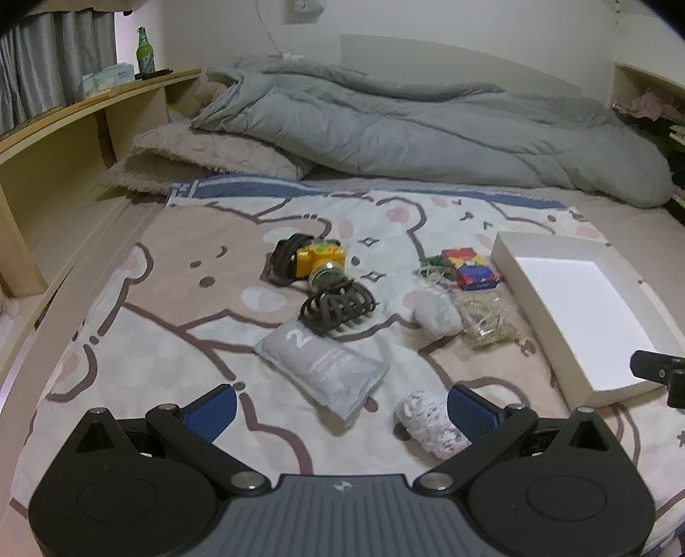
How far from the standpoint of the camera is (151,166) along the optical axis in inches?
24.14

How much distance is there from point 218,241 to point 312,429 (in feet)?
1.240

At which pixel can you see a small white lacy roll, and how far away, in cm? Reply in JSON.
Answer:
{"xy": [428, 422], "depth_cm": 25.6}

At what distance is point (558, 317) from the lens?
1.286 feet

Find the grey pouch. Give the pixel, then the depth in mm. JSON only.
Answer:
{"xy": [321, 364], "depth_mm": 316}

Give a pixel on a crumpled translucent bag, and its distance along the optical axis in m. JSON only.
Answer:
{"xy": [437, 315], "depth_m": 0.343}

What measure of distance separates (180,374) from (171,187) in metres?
0.516

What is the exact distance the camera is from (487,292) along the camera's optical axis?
0.438m

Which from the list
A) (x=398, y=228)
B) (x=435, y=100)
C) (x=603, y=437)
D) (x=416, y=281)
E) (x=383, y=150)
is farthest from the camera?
(x=435, y=100)

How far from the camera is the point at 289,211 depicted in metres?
0.590

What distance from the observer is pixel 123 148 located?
2.649 feet

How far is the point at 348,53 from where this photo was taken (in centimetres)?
93.3

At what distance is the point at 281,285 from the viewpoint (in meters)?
0.452

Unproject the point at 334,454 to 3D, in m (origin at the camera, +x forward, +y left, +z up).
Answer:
(0.265, 0.006, -0.127)

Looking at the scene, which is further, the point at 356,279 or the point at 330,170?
the point at 330,170

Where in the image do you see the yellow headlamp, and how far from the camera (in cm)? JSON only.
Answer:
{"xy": [319, 259], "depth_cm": 44.0}

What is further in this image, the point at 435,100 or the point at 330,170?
the point at 435,100

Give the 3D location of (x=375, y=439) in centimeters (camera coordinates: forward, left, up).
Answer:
(28.0, -3.2, -11.9)

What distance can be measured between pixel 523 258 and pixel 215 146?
0.668 m

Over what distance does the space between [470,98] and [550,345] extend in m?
1.020

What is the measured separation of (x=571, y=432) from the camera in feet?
0.224
